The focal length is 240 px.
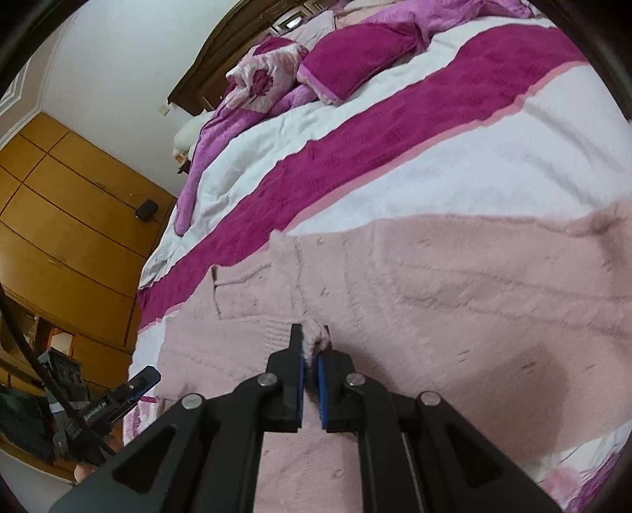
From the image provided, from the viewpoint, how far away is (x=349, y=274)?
0.195 m

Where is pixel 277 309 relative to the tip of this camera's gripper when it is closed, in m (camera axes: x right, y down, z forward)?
(-0.028, 0.004, 0.109)

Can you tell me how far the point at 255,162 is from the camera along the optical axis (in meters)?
0.476

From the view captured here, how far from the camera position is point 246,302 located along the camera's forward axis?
11.00 inches

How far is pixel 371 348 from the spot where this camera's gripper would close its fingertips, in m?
0.055

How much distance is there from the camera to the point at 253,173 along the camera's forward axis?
471mm

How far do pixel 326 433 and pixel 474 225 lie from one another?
0.190 meters

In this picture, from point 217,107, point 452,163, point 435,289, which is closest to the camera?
point 435,289

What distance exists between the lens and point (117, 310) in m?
1.457

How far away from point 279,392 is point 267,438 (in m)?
0.155

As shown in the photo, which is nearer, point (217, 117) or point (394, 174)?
point (394, 174)

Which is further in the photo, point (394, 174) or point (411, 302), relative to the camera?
point (394, 174)

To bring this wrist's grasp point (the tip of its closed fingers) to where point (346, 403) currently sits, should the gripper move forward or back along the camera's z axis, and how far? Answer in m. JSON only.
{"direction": "back", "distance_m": 0.053}

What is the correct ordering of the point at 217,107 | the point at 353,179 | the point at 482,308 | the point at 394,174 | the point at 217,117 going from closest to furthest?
the point at 482,308, the point at 394,174, the point at 353,179, the point at 217,117, the point at 217,107

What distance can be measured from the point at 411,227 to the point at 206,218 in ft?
1.584

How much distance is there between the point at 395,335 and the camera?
0.490ft

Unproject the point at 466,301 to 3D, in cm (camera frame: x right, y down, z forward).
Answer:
(10.3, 2.1, 12.9)

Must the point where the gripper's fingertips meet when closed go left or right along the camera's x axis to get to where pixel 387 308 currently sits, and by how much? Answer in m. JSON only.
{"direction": "right", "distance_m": 0.057}

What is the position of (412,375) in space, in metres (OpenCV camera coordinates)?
(0.067, 0.066, 0.130)

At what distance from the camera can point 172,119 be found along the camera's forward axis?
1524 millimetres

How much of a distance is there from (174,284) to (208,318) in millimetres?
282

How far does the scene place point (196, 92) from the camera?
4.319 ft

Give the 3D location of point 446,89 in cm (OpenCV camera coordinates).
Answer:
(17.9, -22.7, 20.3)

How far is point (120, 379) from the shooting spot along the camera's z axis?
4.410ft

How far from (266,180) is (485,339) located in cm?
39.8

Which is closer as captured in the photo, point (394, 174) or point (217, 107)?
point (394, 174)

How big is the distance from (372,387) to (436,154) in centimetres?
20.7
